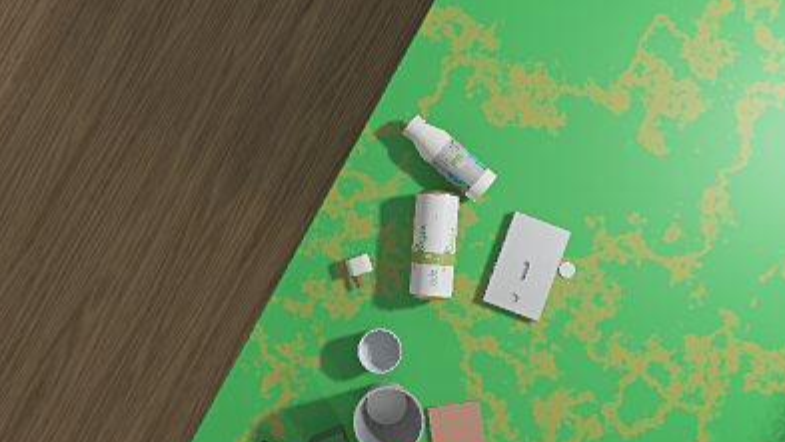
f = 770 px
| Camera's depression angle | 87° |
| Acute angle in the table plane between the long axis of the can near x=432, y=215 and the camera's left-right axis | 86° |
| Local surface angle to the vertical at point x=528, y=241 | 90° |
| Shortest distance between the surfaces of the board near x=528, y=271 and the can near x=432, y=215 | 4.3 centimetres |
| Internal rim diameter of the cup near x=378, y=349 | 5.1 centimetres |
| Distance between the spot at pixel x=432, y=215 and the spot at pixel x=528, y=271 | 15.0 centimetres |
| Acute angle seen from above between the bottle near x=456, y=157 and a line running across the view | 41° |
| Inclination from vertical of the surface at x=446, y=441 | 90° |
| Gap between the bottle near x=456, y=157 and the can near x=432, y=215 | 0.8 centimetres |
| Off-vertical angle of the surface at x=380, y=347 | 89° |
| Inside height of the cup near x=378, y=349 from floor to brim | 3.2 centimetres |
